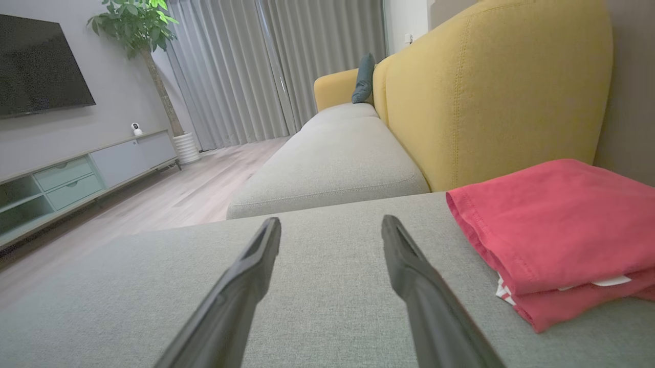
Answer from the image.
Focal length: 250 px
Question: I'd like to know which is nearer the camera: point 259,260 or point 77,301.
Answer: point 259,260

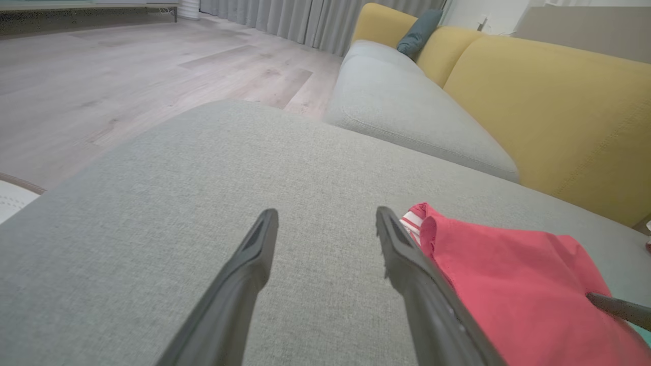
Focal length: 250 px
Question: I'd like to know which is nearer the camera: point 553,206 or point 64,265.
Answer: point 64,265

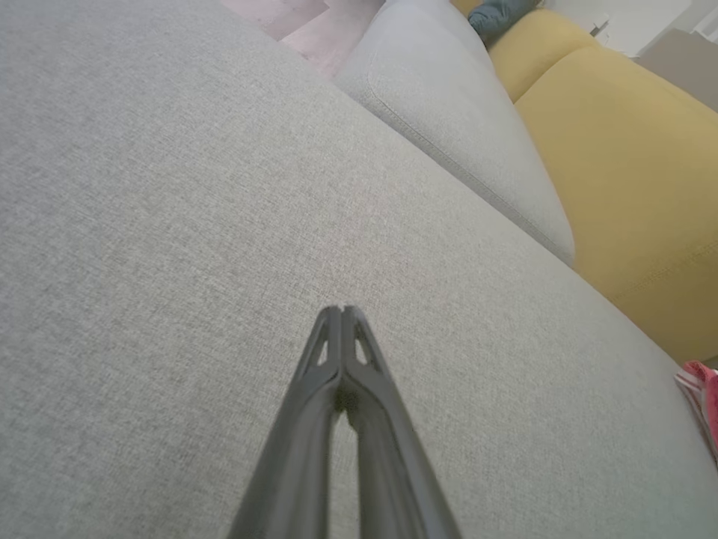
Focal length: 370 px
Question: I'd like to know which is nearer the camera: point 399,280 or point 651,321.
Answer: point 399,280

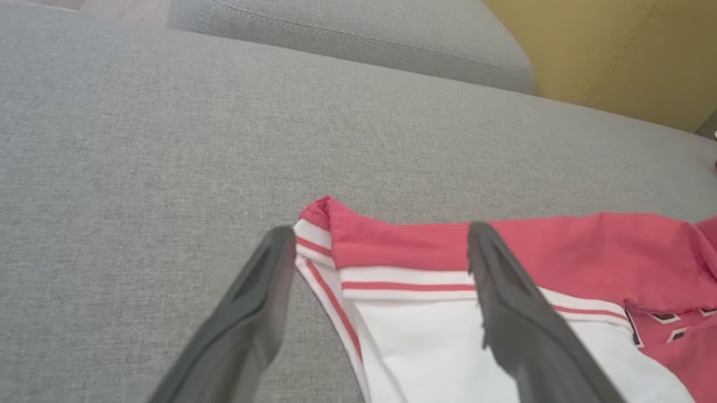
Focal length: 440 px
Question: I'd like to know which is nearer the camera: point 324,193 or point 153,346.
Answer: point 153,346

